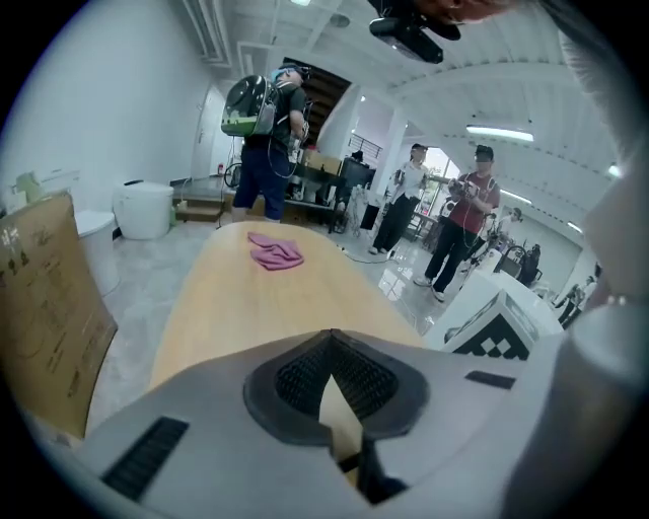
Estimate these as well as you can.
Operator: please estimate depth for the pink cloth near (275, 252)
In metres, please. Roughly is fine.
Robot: 0.44
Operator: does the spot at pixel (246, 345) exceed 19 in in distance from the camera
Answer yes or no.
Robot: no
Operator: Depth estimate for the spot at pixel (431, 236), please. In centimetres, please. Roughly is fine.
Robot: 344
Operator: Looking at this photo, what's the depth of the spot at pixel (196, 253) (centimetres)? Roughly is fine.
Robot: 101
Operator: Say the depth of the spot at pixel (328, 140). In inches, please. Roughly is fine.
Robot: 107
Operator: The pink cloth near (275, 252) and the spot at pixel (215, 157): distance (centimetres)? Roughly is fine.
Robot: 478
